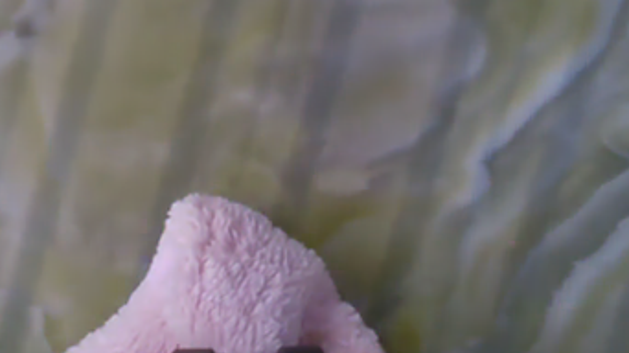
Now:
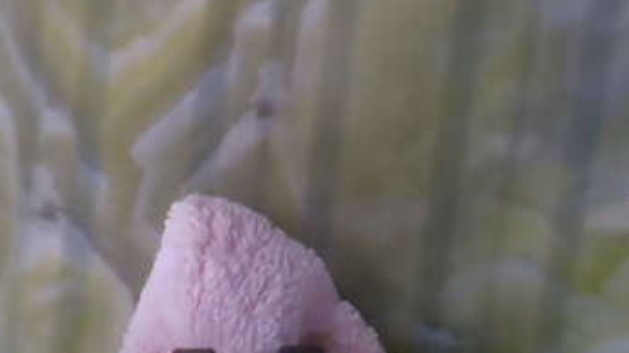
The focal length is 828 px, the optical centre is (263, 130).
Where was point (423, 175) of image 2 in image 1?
[169, 116]
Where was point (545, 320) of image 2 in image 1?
hidden
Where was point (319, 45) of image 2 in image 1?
out of view
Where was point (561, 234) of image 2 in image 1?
[290, 191]
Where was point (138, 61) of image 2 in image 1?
out of view
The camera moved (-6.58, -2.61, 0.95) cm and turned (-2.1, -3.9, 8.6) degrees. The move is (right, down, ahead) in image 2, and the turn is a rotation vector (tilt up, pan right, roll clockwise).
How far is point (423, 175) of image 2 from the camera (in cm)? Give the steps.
Same point in image 1: (169, 116)
Lens distortion: small
With the camera's turn undone = (169, 116) rotated by (2.1, 3.9, -8.6) degrees = (222, 96)
Parallax in x = 222 - 423 = -201 px
Pixels from centre = 222 - 263 = -41 px
Depth = (focal length × move right - pixels from centre × move ahead) / parallax = (828 × (-6.58) - (-41) × 0.95) / (-201) = (-5448.24 - (-38.95)) / (-201) = -5409.29 / (-201) = 26.9 cm
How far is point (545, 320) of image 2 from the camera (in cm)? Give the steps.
Same point in image 1: hidden, so can't triangulate
Depth by eye ≈ 27.2 cm
